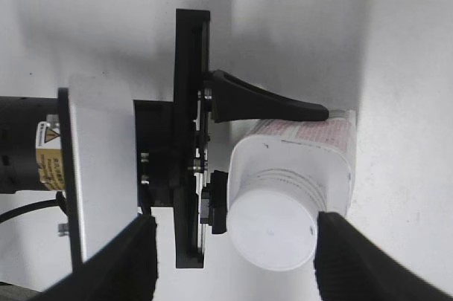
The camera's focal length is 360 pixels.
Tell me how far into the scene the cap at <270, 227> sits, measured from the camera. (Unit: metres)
Roughly 0.147 m from the viewpoint.
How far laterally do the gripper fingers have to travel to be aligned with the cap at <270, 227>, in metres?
Estimate: 0.014 m to the right.
